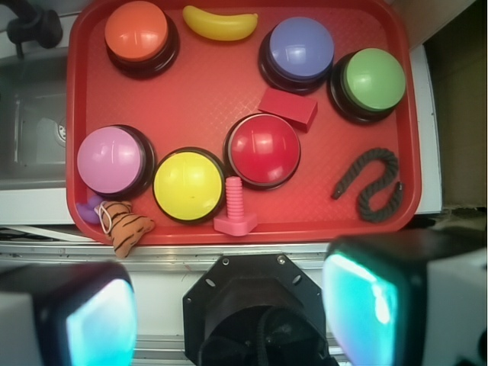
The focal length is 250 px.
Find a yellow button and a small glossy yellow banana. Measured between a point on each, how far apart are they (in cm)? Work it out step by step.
Yellow button: at (188, 184), depth ≈ 26.2 cm
Small glossy yellow banana: at (219, 23), depth ≈ 27.7 cm
Difference in the image plane ≈ 18.6 cm
Depth difference = 27.7 − 26.2 = 1.5 cm
Straight-line distance = √(difference in the image plane² + depth difference²) = √(18.6² + 1.5²) = 18.7 cm
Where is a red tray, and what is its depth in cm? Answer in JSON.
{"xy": [207, 91], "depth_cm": 29.3}
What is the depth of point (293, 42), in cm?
26.3
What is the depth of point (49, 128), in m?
0.319
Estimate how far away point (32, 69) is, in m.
0.314
